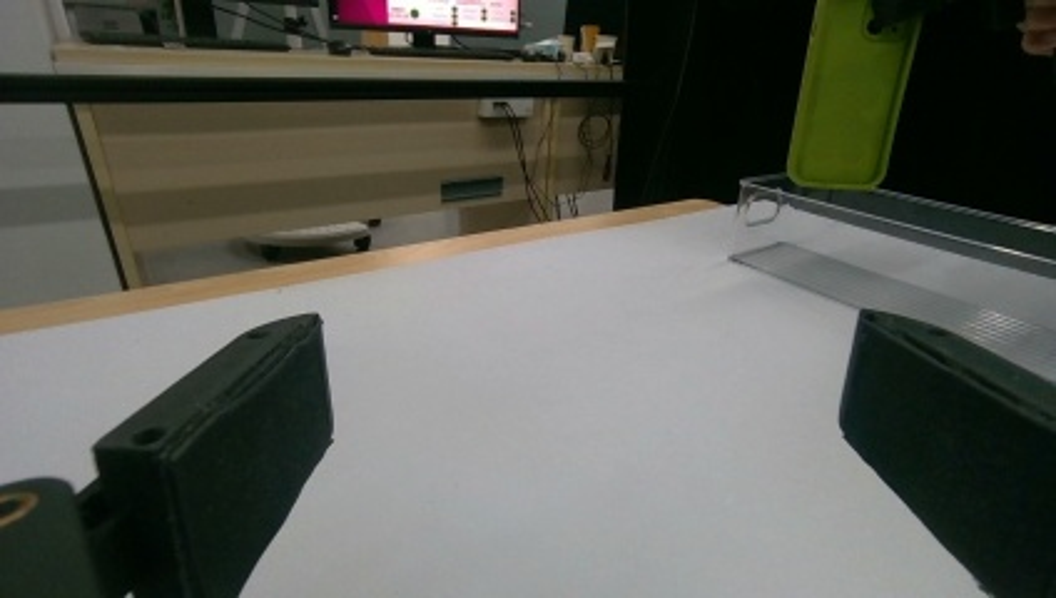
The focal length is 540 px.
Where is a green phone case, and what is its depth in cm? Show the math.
Position in the image: (860, 56)
Edge pixels: (803, 87), (901, 105)
Apparent span = sqrt((901 - 803)^2 + (105 - 87)^2) = 100 px
Actual span ≈ 7.8 cm
Distance from the camera = focal length * actual span / apparent span = 540 * 7.8 / 100 = 42.1 cm
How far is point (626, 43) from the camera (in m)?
1.489
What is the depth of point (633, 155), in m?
1.559
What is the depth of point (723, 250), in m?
0.525
